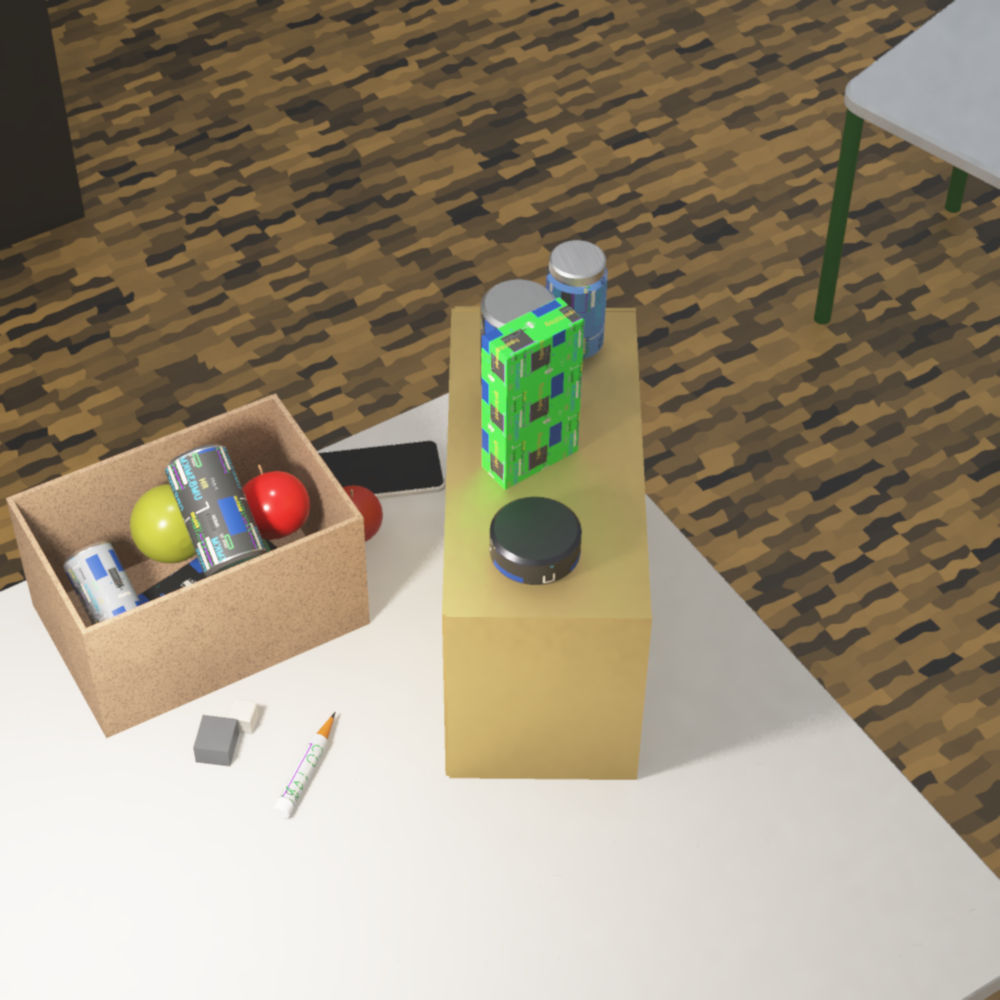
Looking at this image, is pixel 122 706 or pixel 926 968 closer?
pixel 926 968

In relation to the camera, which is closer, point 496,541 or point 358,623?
point 496,541

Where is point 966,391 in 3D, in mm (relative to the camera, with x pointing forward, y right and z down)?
(3392, 742, -173)

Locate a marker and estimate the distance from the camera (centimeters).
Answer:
(303, 770), 210.7 centimeters

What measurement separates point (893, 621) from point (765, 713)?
3.111 feet

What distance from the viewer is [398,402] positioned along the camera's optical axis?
11.047 feet

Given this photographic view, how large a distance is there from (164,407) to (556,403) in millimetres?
1480

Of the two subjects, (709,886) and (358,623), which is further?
(358,623)

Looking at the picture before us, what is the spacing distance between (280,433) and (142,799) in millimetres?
417

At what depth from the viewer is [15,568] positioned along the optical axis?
10.281ft

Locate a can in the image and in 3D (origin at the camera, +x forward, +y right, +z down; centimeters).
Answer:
[535,540], at (194.7, 3.2, 3.7)

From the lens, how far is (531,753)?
2.089 meters

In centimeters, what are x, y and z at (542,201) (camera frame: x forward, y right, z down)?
(369.5, 7.4, -51.8)

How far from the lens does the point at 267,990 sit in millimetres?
1964

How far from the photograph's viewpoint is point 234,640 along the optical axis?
2.152 metres

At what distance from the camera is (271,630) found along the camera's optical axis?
2.173 metres

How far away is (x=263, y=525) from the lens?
216.5 centimetres

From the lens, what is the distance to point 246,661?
2.186 metres

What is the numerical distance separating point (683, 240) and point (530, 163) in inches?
12.95
